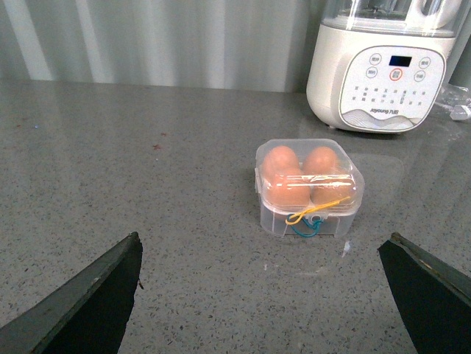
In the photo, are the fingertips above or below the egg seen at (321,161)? The fingertips appear below the egg seen at (321,161) in the photo.
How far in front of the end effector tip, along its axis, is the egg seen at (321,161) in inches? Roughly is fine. I'd say 8 inches.
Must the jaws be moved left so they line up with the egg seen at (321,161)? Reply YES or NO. NO
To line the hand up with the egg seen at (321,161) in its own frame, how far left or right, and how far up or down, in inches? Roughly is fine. Move 3 inches to the right and 3 inches down.
